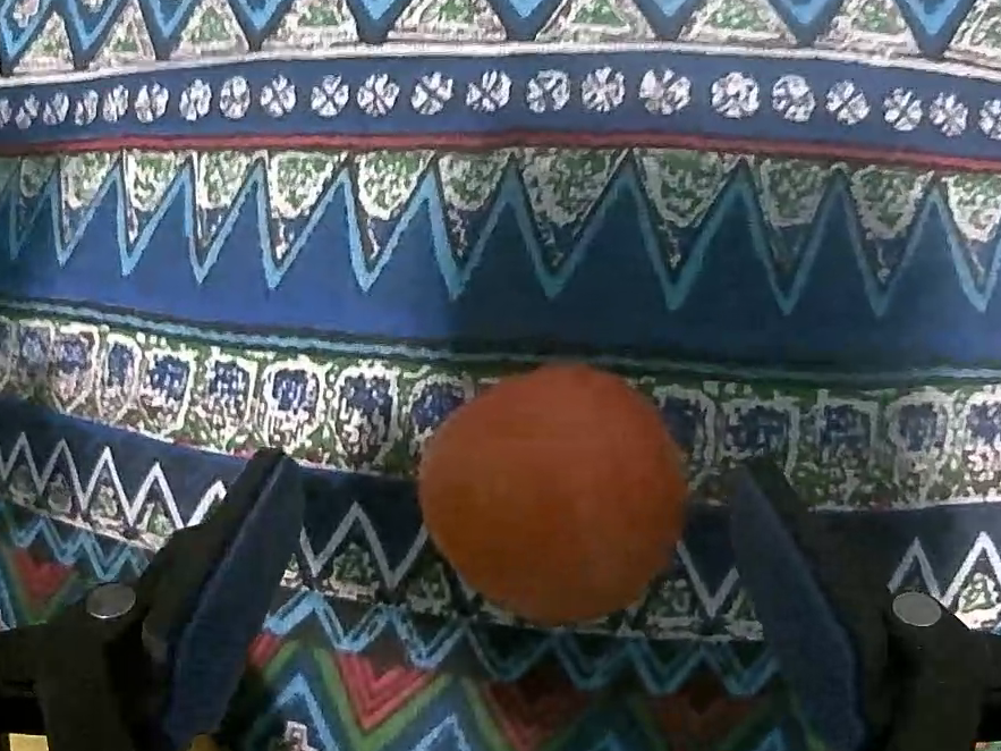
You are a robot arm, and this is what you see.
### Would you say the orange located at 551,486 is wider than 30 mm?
yes

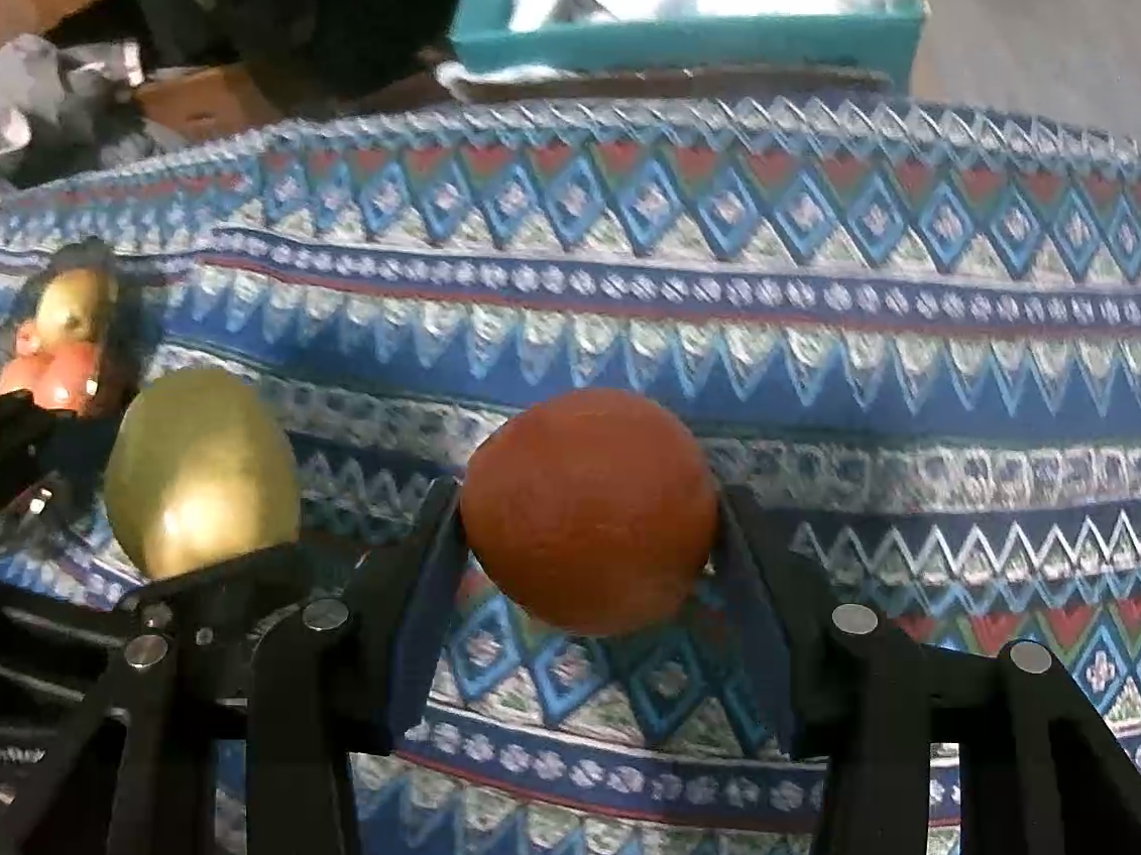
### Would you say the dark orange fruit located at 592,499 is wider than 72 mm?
no

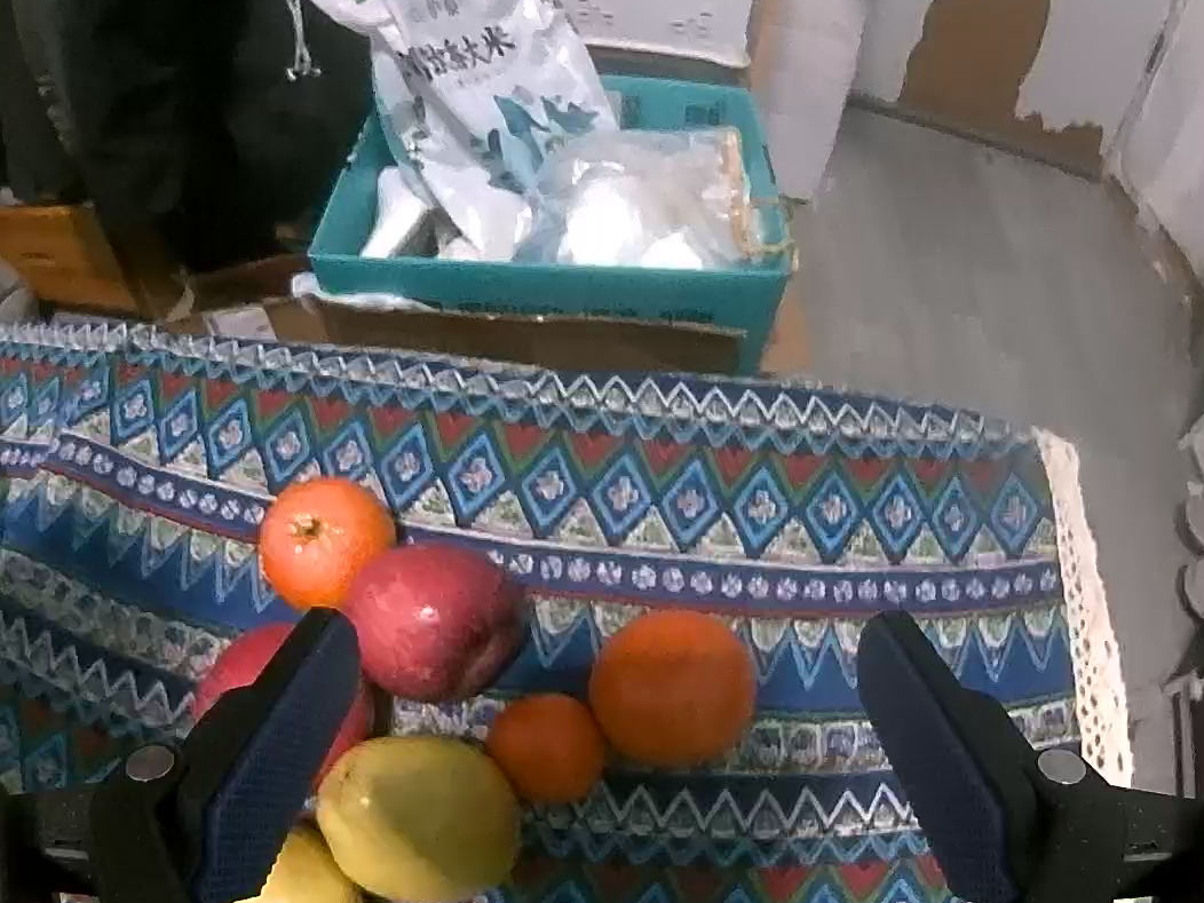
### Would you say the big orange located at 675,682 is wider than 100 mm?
no

